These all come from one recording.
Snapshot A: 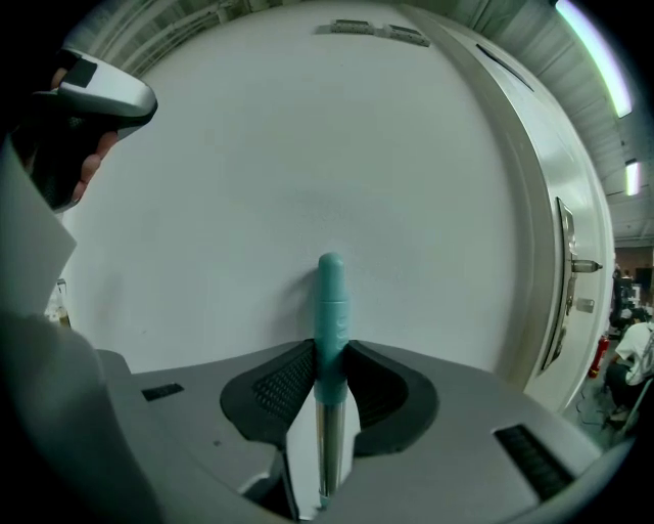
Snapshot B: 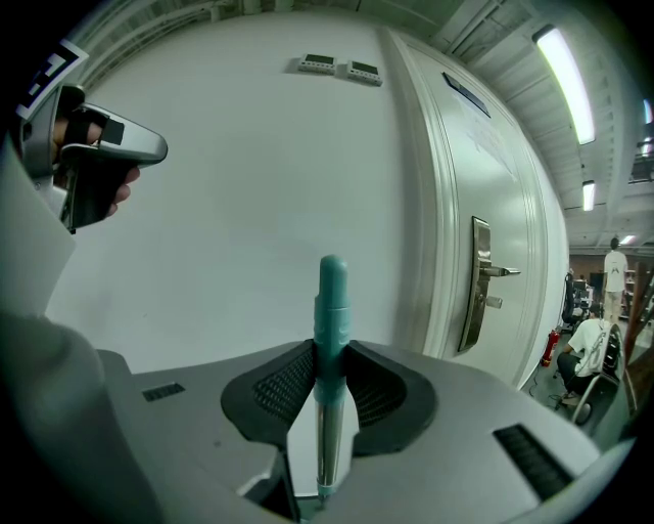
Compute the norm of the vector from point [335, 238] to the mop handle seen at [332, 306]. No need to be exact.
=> 15 cm
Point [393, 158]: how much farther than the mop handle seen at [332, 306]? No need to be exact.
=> 15 cm
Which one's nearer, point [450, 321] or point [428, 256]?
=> point [428, 256]
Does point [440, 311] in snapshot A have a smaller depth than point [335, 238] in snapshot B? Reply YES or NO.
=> YES
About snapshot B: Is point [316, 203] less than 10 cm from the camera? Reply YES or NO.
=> NO
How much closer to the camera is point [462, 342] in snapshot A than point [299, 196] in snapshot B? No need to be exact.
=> 11 cm
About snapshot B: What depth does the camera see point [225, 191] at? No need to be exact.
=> 19 cm
